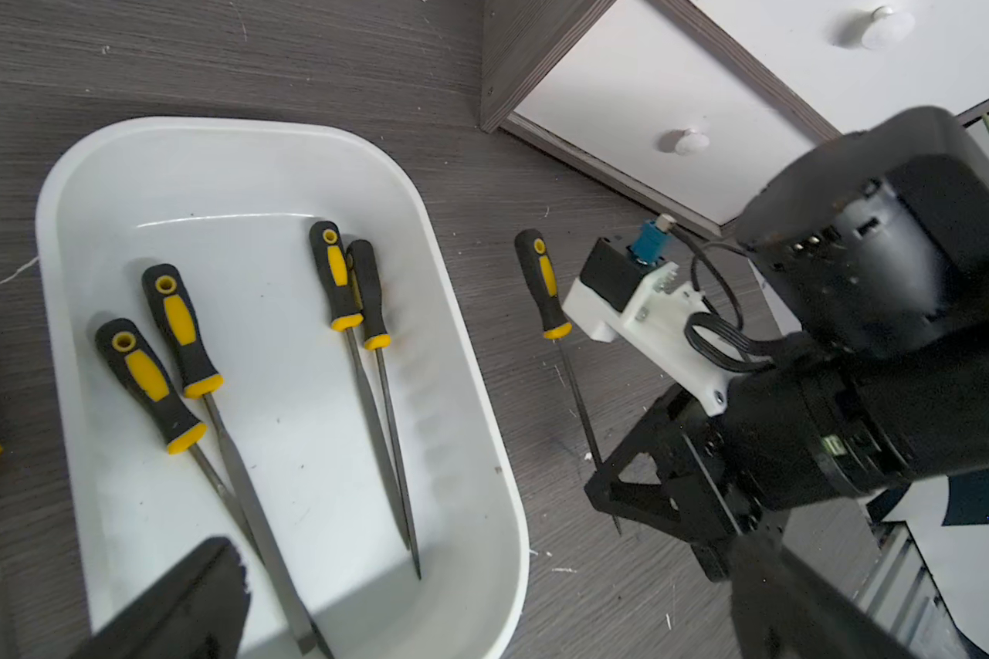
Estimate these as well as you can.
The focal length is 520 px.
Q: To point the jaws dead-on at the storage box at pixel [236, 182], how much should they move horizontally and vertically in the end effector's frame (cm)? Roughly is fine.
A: Move 12 centimetres to the left and 1 centimetre up.
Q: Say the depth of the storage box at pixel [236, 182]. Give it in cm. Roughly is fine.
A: Approximately 27 centimetres.
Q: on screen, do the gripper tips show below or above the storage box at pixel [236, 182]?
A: In the picture, the gripper tips are below the storage box at pixel [236, 182].
